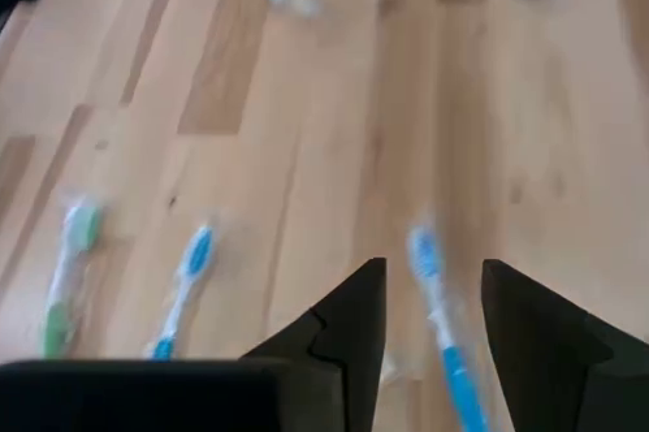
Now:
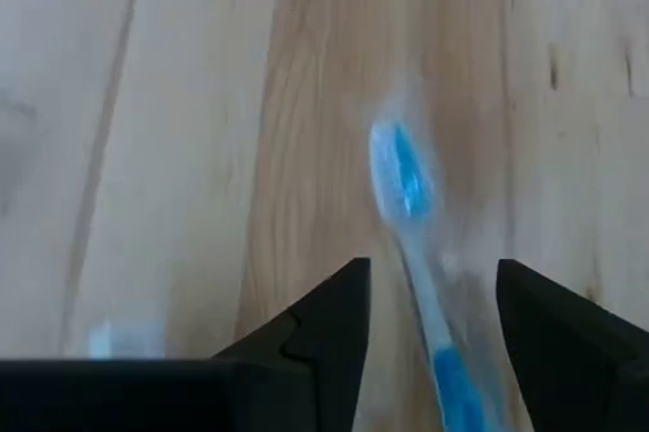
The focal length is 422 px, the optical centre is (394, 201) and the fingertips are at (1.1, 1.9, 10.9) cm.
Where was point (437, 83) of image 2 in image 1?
[445, 205]
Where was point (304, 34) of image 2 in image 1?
[377, 180]
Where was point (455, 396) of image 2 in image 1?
[455, 373]
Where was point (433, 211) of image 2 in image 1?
[442, 273]
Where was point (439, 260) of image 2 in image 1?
[445, 299]
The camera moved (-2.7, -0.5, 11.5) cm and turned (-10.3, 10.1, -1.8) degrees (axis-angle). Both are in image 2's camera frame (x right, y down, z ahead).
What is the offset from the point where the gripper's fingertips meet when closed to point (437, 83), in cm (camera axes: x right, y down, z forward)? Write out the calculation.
Match in image 1: (445, 205)
Lens distortion: small
Corrected for the turn = (445, 205) rotated by (10.3, -10.1, 1.8) degrees = (371, 129)
Disparity in x = 371 - 437 = -66 px
Pixels from centre = 371 - 394 = -23 px
Depth = (focal length * move right - pixels from centre * move ahead) / disparity = (422 * (-2.7) - (-23) * 11.5) / (-66) = (-1139.4 - (-264.5)) / (-66) = -874.9 / (-66) = 13.3 cm
Right of the camera = (x - centre x) * depth / focal length = (437 - 394) * 13.3 / 422 = 1.4 cm
Down from the camera = (y - centre y) * depth / focal length = (83 - 201) * 13.3 / 422 = -3.7 cm
Offset = (right, down, depth) - fingertips = (1.4, -3.7, 13.3) - (1.1, 1.9, 10.9) = (0.3, -5.6, 2.4) cm
Between the fingers? no
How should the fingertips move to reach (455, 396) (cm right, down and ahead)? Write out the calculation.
Match in image 1: (455, 373)
Lens distortion: small
Corrected for the turn = (455, 373) rotated by (10.3, -10.1, 1.8) degrees = (375, 289)
Disparity in y = 289 - 396 = -107 px
Pixels from centre = 289 - 201 = 88 px
Depth = (focal length * move down - pixels from centre * move ahead) / disparity = (422 * (-0.5) - 88 * 11.5) / (-107) = (-211 - 1012) / (-107) = -1223 / (-107) = 11.4 cm
Right of the camera = (x - centre x) * depth / focal length = (455 - 394) * 11.4 / 422 = 1.6 cm
Down from the camera = (y - centre y) * depth / focal length = (396 - 201) * 11.4 / 422 = 5.3 cm
Offset = (right, down, depth) - fingertips = (1.6, 5.3, 11.4) - (1.1, 1.9, 10.9) = (0.5, 3.4, 0.5) cm
Between the fingers? no
